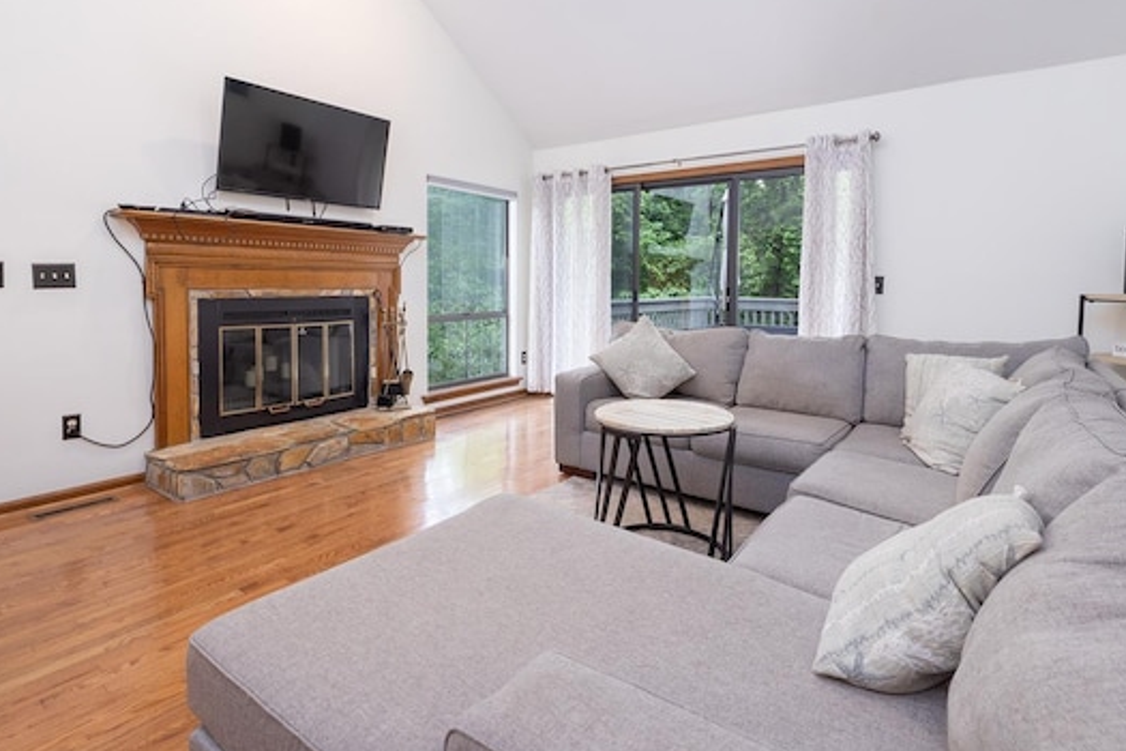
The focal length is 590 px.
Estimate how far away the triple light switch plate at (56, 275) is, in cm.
281.8
